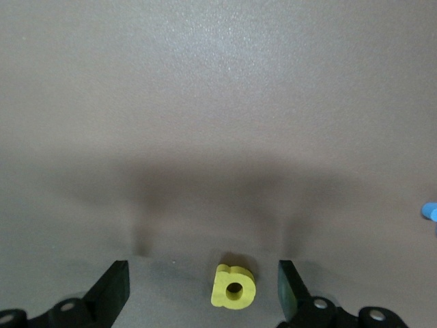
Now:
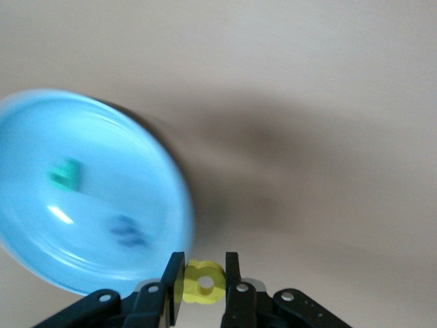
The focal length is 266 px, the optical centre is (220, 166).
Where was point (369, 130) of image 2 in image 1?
out of view
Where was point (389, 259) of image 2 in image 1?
[164, 20]
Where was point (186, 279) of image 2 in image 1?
moved
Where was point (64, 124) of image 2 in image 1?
out of view
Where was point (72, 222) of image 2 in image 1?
out of view
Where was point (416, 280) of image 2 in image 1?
[216, 64]
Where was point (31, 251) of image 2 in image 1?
out of view
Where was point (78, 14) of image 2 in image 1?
out of view
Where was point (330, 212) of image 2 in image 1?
out of view
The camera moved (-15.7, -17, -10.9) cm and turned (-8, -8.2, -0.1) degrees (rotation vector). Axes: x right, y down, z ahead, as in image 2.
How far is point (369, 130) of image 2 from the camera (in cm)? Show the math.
Same point in image 1: out of view, so can't triangulate
Depth by eye ~ 19.4 cm
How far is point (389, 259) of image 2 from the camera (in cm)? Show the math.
Same point in image 1: (164, 20)
Lens distortion: small
Without the rotation = (164, 20) rotated by (8, 8.2, 0.1) degrees = (200, -29)
Shift in y = -29 - 259 = -288 px
Pixels from centre = -29 - 166 = -195 px
Depth = (focal length * move down - pixels from centre * move ahead) / shift = (266 * (-17) - (-195) * (-10.9)) / (-288) = (-4522 - 2125.5) / (-288) = -6647.5 / (-288) = 23.1 cm
